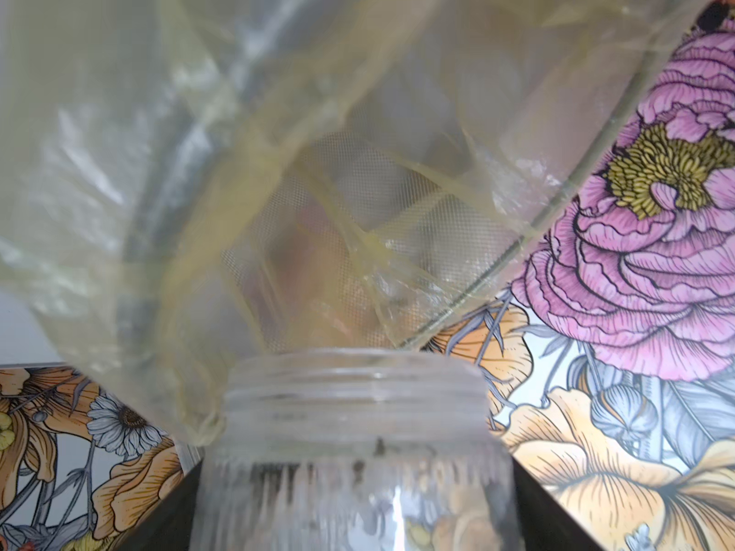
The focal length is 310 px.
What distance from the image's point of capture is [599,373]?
0.325 metres

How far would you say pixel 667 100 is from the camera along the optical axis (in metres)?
0.334

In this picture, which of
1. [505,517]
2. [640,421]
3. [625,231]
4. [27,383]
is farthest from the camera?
[27,383]

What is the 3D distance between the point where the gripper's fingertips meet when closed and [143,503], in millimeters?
525

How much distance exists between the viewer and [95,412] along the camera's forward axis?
17.83 inches

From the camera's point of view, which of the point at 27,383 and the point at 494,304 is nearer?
the point at 494,304

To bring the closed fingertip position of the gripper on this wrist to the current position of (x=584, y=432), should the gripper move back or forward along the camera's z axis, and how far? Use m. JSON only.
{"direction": "forward", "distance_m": 0.230}

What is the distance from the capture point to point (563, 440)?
0.330 meters

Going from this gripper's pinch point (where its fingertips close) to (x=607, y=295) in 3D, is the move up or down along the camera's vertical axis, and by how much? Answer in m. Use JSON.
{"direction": "up", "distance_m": 0.035}

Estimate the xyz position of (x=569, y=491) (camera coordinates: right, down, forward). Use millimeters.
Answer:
(212, 212, 322)

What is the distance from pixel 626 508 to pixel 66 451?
670 mm

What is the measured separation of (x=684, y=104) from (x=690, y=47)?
0.055 metres

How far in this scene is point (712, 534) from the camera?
0.272 m

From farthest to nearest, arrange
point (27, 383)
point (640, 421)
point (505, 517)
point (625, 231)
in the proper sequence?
point (27, 383)
point (625, 231)
point (640, 421)
point (505, 517)

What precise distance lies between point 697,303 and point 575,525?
14.11 inches

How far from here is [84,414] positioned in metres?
0.440

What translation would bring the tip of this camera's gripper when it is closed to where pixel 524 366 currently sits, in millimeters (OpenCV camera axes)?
(182, 43, 262)

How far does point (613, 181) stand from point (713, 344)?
0.171m

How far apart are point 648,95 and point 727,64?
58 millimetres

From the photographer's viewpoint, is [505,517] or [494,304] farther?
[494,304]

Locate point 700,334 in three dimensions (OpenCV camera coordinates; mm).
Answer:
(311, 52, 296)

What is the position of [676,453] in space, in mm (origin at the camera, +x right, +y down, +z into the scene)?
(289, 156, 290)

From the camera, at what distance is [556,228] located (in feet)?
1.187

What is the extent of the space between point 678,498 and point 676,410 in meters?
0.074

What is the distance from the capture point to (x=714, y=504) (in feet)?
0.902

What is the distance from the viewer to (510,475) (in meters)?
0.076

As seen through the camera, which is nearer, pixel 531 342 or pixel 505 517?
pixel 505 517
